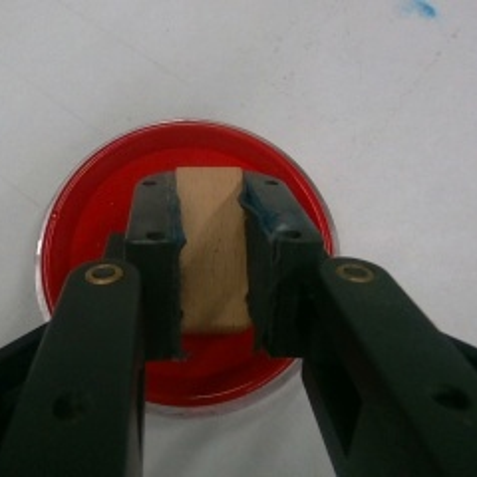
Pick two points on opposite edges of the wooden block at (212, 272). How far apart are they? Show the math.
Physical span ≈ 3.8 cm
Endpoints: (207, 168), (216, 333)
Span in pixels = sqrt((216 - 207)^2 + (333 - 168)^2) = 165 px
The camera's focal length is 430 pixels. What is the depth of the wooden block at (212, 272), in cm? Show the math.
Distance from the camera = focal length * physical span / span in pixels = 430 * 3.8 / 165 = 9.9 cm
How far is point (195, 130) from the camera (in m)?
0.121
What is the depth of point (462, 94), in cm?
14.0
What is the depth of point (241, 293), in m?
0.098
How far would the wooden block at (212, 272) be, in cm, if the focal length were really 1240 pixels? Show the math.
Distance from the camera = focal length * physical span / span in pixels = 1240 * 3.8 / 165 = 28.6 cm
